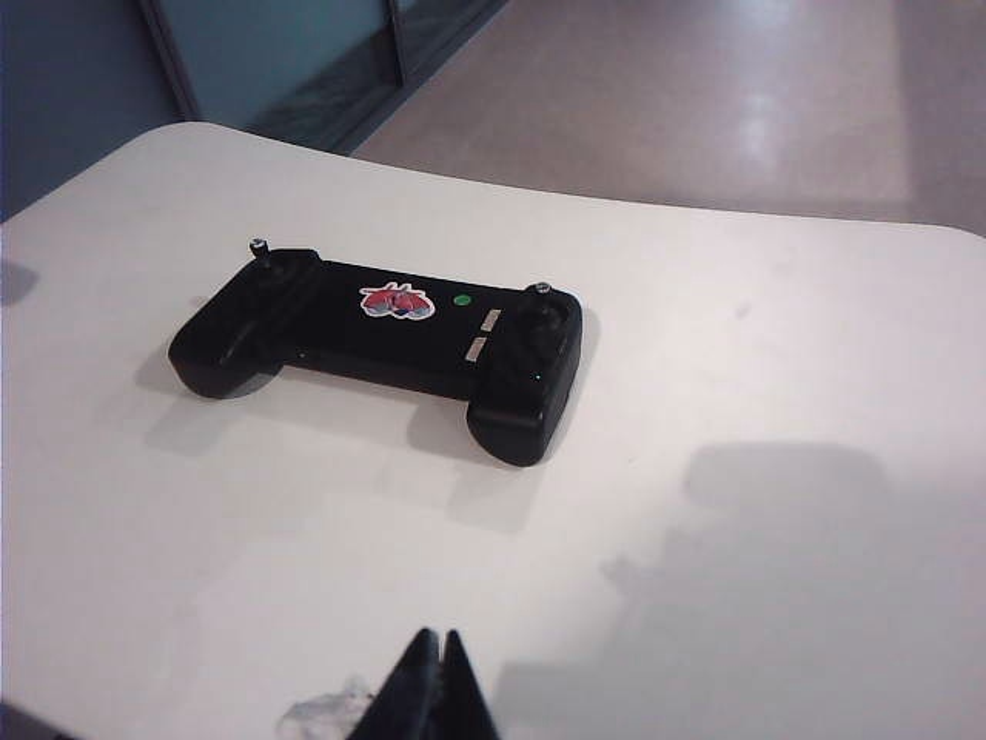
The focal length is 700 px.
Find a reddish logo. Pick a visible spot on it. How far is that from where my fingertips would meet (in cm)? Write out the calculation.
Where the fingertips would meet: pixel (436, 640), depth ≈ 9.6 cm
Reddish logo: pixel (396, 302), depth ≈ 41.4 cm
Ahead = object depth - fingertip depth = 41.4 - 9.6 = 31.8 cm
Right of the fingertips ≈ -5.3 cm
Down from the fingertips ≈ -7.6 cm
Straight-line distance = √(ahead² + right² + down²) = √(31.8² + (-5.3)² + (-7.6)²) = 33.1 cm
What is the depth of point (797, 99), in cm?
221.2
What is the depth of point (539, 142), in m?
2.12
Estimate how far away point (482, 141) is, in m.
2.15
